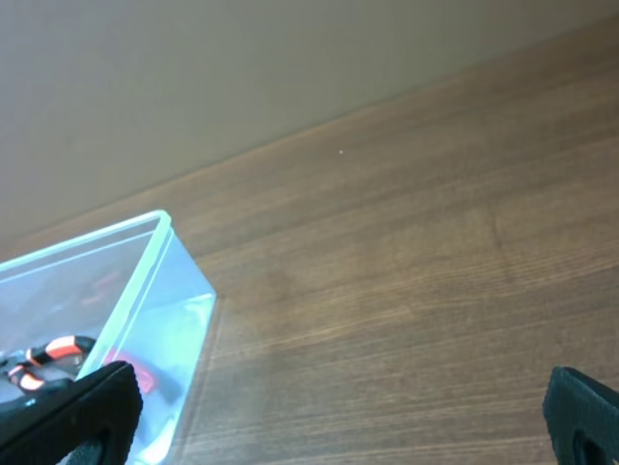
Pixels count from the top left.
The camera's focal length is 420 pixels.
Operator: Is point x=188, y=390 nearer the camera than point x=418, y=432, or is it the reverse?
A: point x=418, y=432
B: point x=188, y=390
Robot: A
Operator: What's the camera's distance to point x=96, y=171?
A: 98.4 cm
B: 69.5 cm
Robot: B
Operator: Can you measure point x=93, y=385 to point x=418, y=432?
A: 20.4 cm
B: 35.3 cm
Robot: A
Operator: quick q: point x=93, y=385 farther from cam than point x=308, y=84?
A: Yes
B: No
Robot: B
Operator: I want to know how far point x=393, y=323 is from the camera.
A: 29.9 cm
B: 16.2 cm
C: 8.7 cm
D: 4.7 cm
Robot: A
